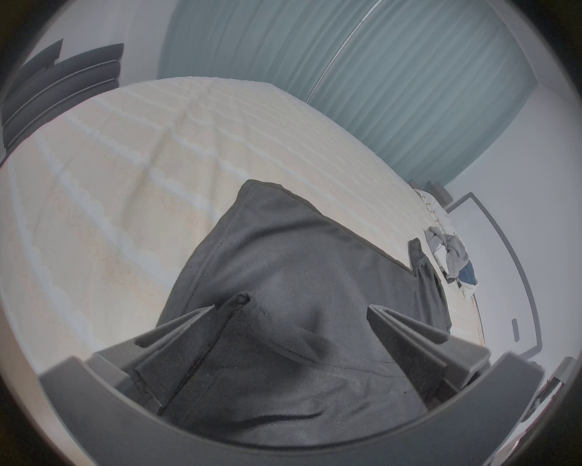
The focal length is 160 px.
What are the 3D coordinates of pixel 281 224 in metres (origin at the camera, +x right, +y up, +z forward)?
(-0.010, 0.009, 0.169)

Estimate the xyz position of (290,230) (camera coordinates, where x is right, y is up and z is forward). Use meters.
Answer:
(0.000, 0.004, 0.175)

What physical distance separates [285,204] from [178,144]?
6.73 inches

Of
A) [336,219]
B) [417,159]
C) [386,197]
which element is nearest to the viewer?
[336,219]

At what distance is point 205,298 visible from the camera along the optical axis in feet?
0.332

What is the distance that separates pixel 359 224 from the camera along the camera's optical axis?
0.275 meters

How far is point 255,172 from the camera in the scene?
0.211 meters

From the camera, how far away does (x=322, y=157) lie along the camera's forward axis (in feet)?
1.221

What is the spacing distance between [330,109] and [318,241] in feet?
4.634

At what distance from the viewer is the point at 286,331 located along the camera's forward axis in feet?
0.377

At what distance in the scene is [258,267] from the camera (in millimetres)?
134

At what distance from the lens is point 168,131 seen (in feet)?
0.560

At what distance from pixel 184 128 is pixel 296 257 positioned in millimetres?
260

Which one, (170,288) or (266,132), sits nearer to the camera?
(170,288)

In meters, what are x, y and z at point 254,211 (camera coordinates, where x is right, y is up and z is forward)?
(-0.038, 0.023, 0.161)

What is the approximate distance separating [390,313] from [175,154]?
10.30 inches

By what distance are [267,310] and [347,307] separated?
0.303 feet

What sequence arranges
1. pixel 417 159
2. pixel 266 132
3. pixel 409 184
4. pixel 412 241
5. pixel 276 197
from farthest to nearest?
pixel 409 184 → pixel 417 159 → pixel 412 241 → pixel 266 132 → pixel 276 197

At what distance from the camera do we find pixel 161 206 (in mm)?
121

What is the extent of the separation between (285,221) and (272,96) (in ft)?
2.495

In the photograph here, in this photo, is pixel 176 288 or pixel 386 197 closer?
pixel 176 288

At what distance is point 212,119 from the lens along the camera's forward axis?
241 millimetres

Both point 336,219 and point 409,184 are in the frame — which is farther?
point 409,184
